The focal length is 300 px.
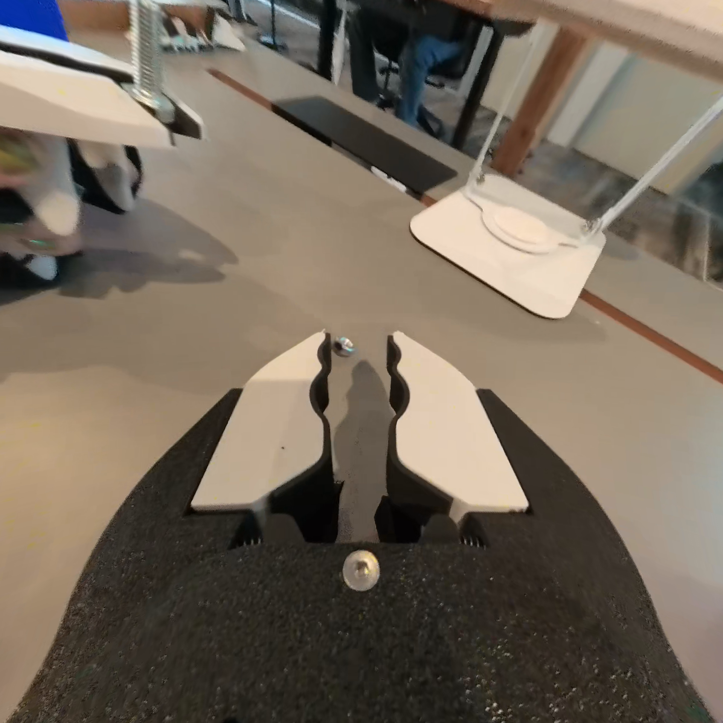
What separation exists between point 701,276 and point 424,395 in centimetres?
277.2

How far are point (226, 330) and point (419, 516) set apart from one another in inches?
6.51

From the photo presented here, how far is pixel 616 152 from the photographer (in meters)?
2.648

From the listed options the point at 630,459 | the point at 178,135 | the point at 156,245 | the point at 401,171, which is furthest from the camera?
the point at 401,171

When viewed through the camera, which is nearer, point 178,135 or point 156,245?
point 156,245

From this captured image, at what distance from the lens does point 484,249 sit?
29.7 cm

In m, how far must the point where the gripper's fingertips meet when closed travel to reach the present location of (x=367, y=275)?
0.121

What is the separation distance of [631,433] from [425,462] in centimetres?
22.0

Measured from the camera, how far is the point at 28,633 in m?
0.106

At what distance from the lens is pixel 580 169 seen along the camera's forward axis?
2557 mm

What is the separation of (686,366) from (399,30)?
2.088 metres

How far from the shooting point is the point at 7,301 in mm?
174

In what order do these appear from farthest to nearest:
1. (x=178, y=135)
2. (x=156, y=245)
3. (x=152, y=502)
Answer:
(x=178, y=135)
(x=156, y=245)
(x=152, y=502)

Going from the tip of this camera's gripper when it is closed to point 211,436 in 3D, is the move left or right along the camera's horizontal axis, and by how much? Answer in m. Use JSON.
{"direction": "left", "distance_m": 0.038}

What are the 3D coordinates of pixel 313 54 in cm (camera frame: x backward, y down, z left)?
(-291.5, -294.7, 46.5)

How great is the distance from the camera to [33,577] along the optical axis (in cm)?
11.4

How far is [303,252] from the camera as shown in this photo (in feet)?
0.815

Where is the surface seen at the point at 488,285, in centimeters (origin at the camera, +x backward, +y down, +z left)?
(-27.1, -6.7, -11.4)

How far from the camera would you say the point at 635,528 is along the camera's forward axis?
0.558 feet

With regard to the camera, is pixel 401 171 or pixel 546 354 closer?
pixel 546 354

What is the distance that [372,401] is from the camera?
0.184 meters

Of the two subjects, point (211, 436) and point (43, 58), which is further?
point (43, 58)

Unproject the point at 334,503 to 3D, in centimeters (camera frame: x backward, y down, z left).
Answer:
(-14.8, 6.9, 1.3)

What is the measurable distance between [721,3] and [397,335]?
0.291 m

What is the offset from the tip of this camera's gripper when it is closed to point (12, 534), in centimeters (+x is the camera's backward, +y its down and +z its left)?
(2.3, 7.9, 13.7)

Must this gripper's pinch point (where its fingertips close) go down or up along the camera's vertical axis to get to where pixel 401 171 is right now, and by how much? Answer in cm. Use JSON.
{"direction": "up", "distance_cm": 21.9}

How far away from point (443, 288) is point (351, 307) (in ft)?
0.283
